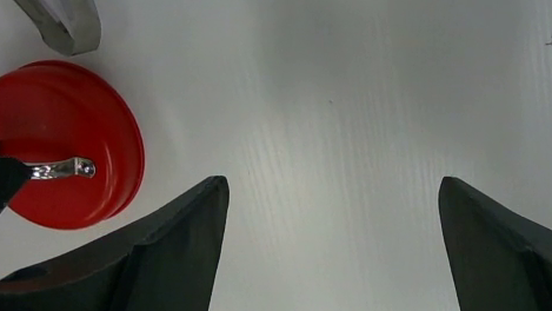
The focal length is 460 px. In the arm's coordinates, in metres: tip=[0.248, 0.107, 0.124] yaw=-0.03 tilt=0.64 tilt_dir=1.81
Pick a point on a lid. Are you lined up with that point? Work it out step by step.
Lid: pixel (55, 145)
Spot straight below the gripper: (374, 111)
Error right in the image ≈ -0.184 m
Error up in the image ≈ -0.020 m
Image right, in the arm's axes = (cos(yaw), sin(yaw)) = (cos(-0.03), sin(-0.03)) = (1.000, -0.030)
Image up, in the arm's axes = (-sin(yaw), cos(yaw)) = (0.030, 1.000)
Move = error right × image right + error up × image up = -0.184 × (1.000, -0.030) + (-0.020) × (0.030, 1.000) = (-0.185, -0.014) m
Goal = tip + move = (0.248, 0.107) + (-0.185, -0.014) = (0.063, 0.093) m
Length of the move = √((-0.185)² + (-0.014)²) = 0.186 m
Lined up (within 0.02 m)? 0.186 ≥ 0.02, so no
